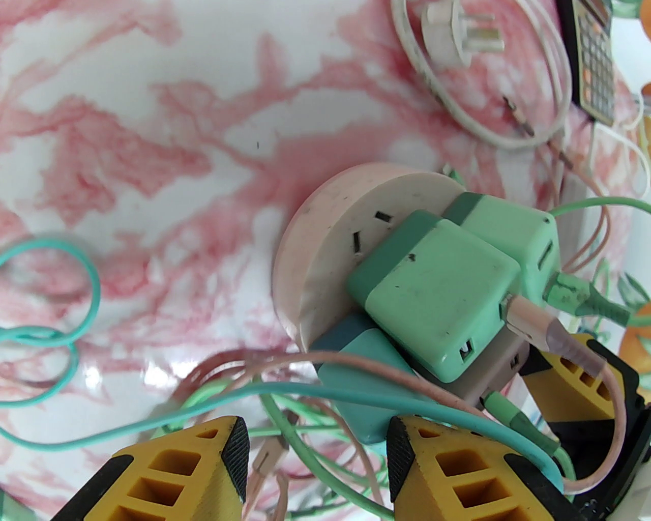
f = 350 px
(1) If the white plug near <450, 33> were removed, would the number of items to the left of the gripper, from the camera's view, go down?
Solution: No.
(2) If y coordinates were measured upward from the bottom edge of the photo, which of the teal plastic plug near <435, 285> or the white plug near <450, 33> would have the larger y?
Solution: The white plug.
(3) After turning this image 90 degrees to the right, is the teal plastic plug near <435, 285> in the top or bottom half?
Solution: Bottom.
